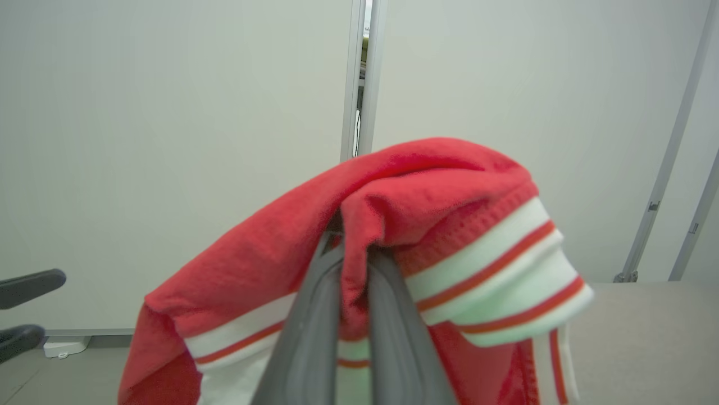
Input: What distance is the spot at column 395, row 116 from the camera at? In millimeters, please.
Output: 690
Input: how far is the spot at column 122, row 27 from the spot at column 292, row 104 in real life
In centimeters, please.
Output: 36.5
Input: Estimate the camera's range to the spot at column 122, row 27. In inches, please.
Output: 20.8
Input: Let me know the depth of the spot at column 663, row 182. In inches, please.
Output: 35.0
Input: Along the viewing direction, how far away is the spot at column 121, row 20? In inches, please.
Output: 20.6
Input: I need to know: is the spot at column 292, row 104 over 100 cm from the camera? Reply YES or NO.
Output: NO
